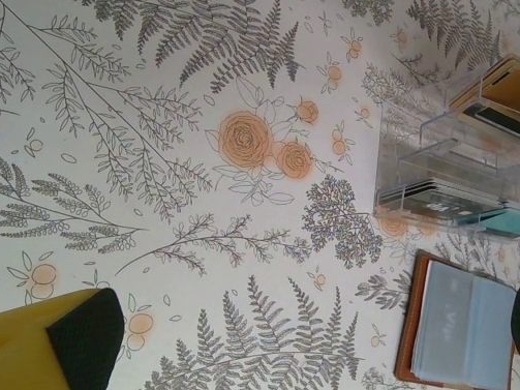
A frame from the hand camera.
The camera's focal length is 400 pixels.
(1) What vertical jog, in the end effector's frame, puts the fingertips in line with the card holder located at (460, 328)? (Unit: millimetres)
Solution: 222 millimetres down
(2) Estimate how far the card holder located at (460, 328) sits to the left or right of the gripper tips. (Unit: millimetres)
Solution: 134 millimetres right
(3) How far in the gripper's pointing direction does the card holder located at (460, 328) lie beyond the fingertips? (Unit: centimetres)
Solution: 18.7 centimetres
